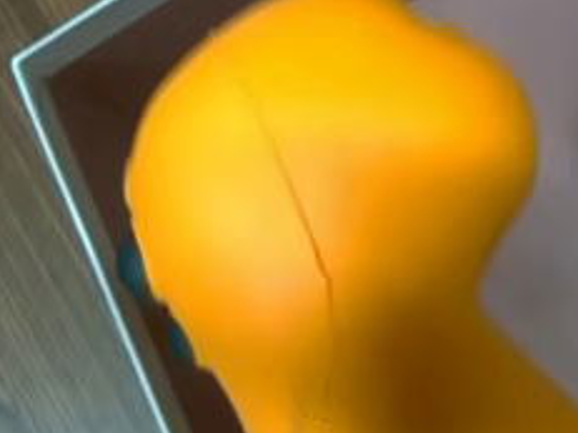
i need the depth for the surface at (x=549, y=93)
Answer in mm.
267 mm.

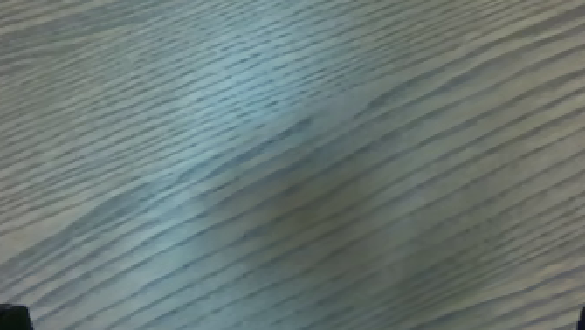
i need the depth for the surface at (x=510, y=133)
Answer in mm.
296 mm.

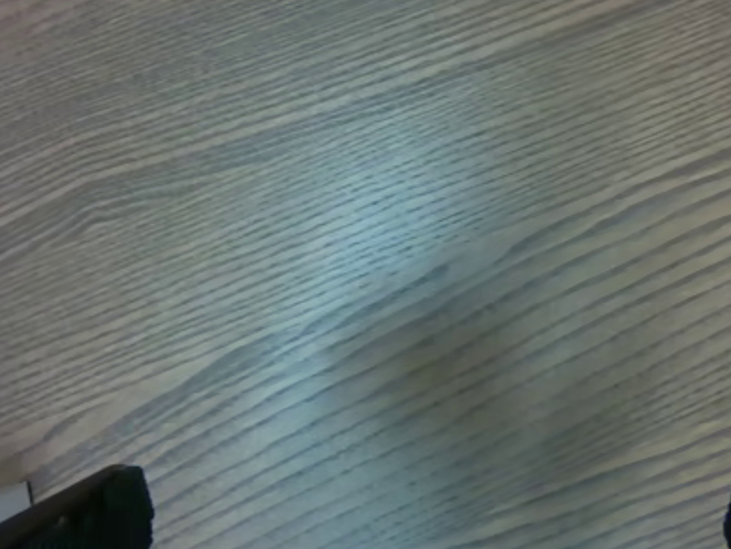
i need the depth for the surface at (x=61, y=200)
Answer in mm.
310 mm.

